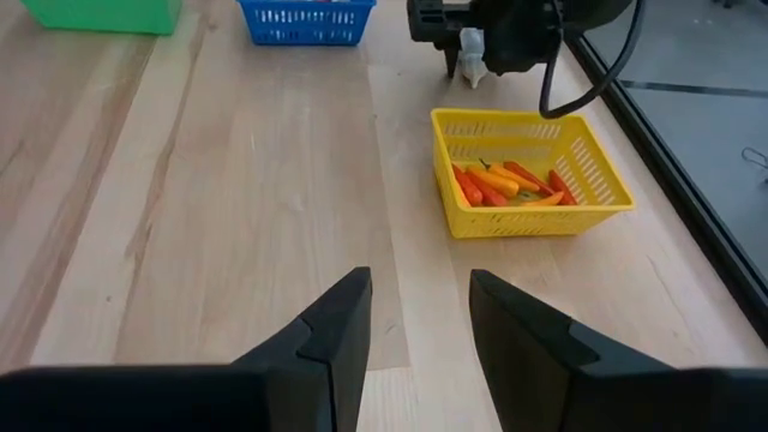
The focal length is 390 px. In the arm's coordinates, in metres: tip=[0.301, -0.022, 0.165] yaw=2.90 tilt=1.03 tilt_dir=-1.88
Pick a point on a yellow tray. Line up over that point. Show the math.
Yellow tray: pixel (489, 136)
Going straight down, the gripper lands at: (371, 416)
Error right in the picture: about 0.101 m
Error up in the picture: about 0.234 m
Picture right, in the arm's axes = (cos(yaw), sin(yaw)) = (cos(2.90), sin(2.90)) = (-0.971, 0.239)
Picture up, in the arm's axes = (-sin(yaw), cos(yaw)) = (-0.239, -0.971)
Move = error right * picture right + error up * picture up = 0.101 * (-0.971, 0.239) + 0.234 * (-0.239, -0.971) = (-0.154, -0.203) m
New position = tip + move = (0.301, -0.022) + (-0.154, -0.203) = (0.147, -0.225) m
Length of the move = sqrt((-0.154)^2 + (-0.203)^2) = 0.255 m
Lined up already (within 0.02 m)? 0.255 >= 0.02, so no
